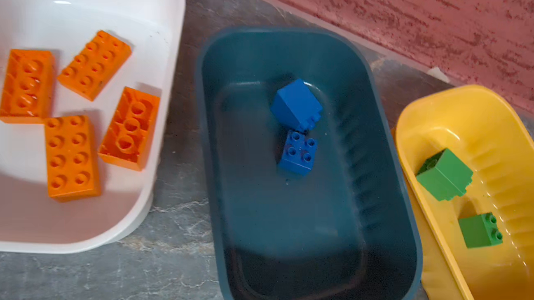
Input: After rotating the picture a whole turn, is the orange lego @ (95, 64) on the left or right of the green brick @ (477, 227)?
Output: left
Input: Suppose the image is rotated 180 degrees. Which of the green brick @ (477, 227) or the orange lego @ (95, 64) would end up nearer the top edge?
Output: the green brick
Input: Suppose the green brick @ (477, 227) is rotated so it points at the orange lego @ (95, 64). Does it then point right or left in the camera's view?
Output: left
